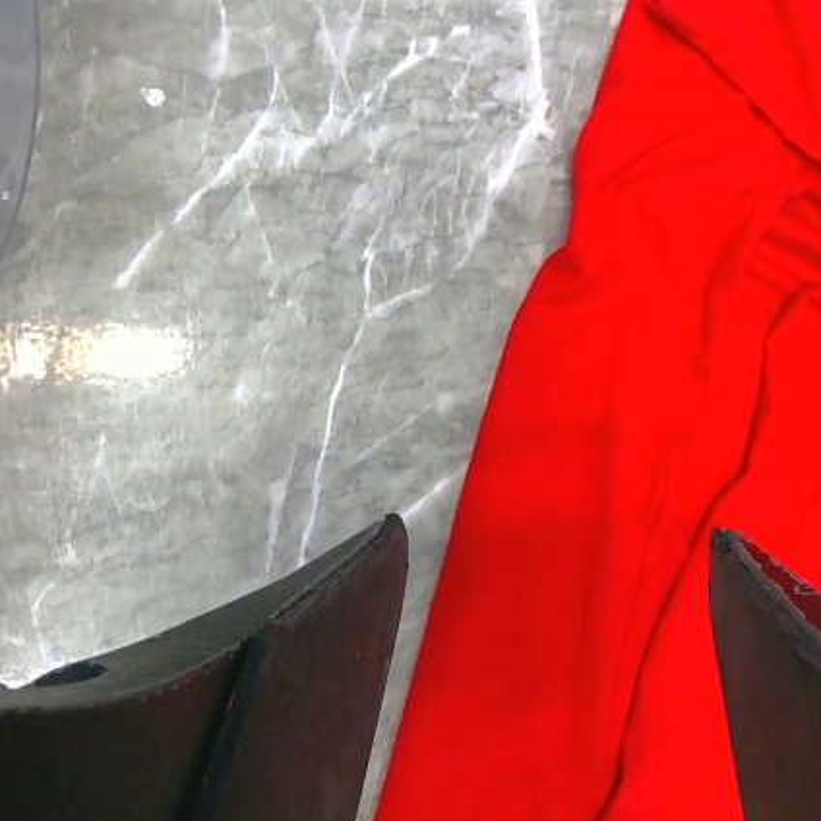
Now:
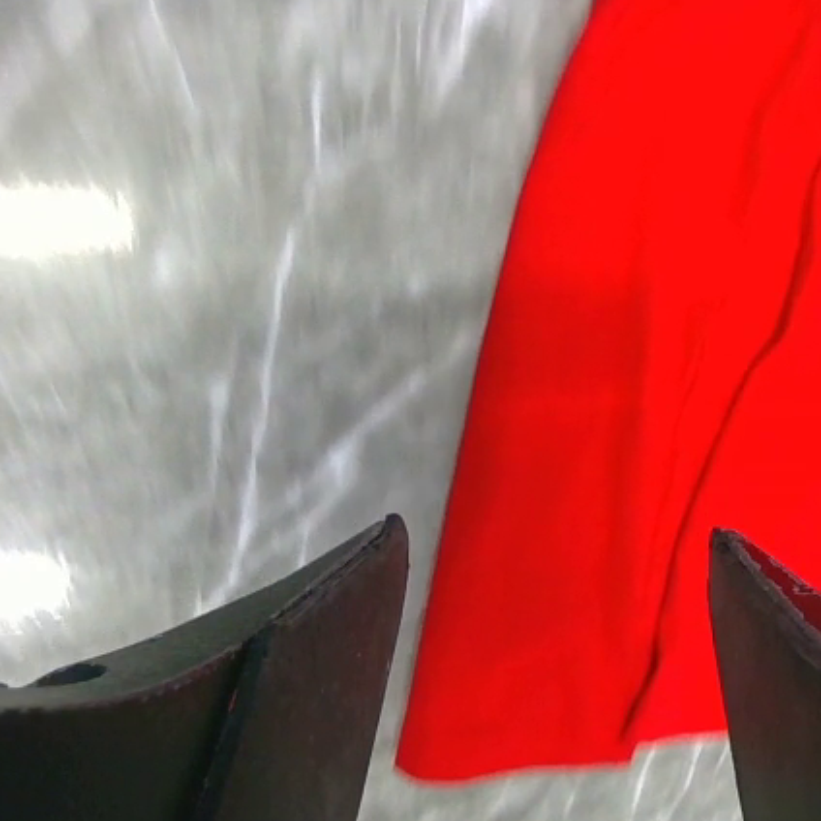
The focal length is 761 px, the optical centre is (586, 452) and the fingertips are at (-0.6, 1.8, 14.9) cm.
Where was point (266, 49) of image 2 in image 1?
[330, 214]
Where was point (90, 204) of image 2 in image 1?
[188, 338]
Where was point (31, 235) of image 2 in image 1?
[141, 362]
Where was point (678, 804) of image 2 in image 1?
out of view
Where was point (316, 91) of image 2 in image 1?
[368, 248]
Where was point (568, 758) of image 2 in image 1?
out of view
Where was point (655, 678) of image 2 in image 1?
[619, 794]
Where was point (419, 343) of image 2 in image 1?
[444, 451]
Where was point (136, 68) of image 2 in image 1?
[231, 234]
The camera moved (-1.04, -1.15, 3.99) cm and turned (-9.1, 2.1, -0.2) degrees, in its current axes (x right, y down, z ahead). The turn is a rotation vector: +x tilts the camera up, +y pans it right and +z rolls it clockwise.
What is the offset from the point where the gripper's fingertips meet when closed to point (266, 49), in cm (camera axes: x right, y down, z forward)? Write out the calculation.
Same point in image 1: (330, 214)
Lens distortion: small, but the shift is too small to rely on once the turn is undone
Depth ≈ 22.4 cm
Right of the camera ≈ -9.6 cm
Down from the camera ≈ -12.0 cm
From the fingertips = (right, down, depth) − fingertips = (-9.6, -12.0, 22.4) − (-0.6, 1.8, 14.9) = (-9.0, -13.8, 7.5) cm
If I closed now, would that point be between the fingertips? no
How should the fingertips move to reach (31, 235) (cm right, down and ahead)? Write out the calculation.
Same point in image 1: (141, 362)
Lens distortion: small
Corrected for the turn = (141, 362) rotated by (9.1, -2.1, 0.2) degrees = (88, 231)
Parallax in x = 88 − 31 = 57 px
Pixels from centre = 88 − 586 = -498 px
Depth = (focal length × move right − pixels from centre × move ahead) ÷ parallax = (761 × (-1.04) − (-498) × 3.99) ÷ 57 = (-791.44 − (-1987.02)) ÷ 57 = 1195.58 ÷ 57 = 21.0 cm
Right of the camera ≈ -15.5 cm
Down from the camera ≈ -6.1 cm
From the fingertips = (right, down, depth) − fingertips = (-15.5, -6.1, 21.0) − (-0.6, 1.8, 14.9) = (-14.9, -7.9, 6.1) cm
If I closed now, would that point be between the fingertips? no
